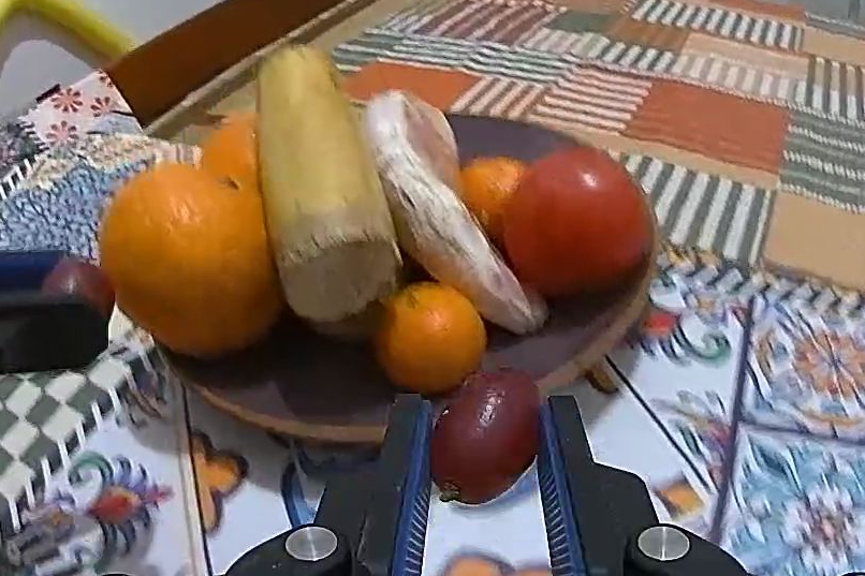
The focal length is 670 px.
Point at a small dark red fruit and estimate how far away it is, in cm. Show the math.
Location: (486, 429)
Edge pixels: (480, 503), (489, 372)
Apparent size = √((489 − 480)² + (503 − 372)²) = 131 px
Actual size ≈ 2.4 cm
Distance = focal length × actual size ÷ apparent size = 670 × 2.4 ÷ 131 = 12.3 cm
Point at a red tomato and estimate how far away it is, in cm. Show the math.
Location: (576, 226)
Edge pixels: (506, 248), (644, 197)
Apparent size = √((644 − 506)² + (248 − 197)²) = 147 px
Actual size ≈ 4.8 cm
Distance = focal length × actual size ÷ apparent size = 670 × 4.8 ÷ 147 = 21.9 cm
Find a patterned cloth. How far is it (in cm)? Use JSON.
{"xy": [845, 153], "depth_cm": 67.5}
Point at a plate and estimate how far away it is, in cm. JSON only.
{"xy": [308, 386], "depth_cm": 20.8}
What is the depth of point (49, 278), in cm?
14.0
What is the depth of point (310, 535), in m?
0.078
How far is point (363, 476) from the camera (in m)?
0.094
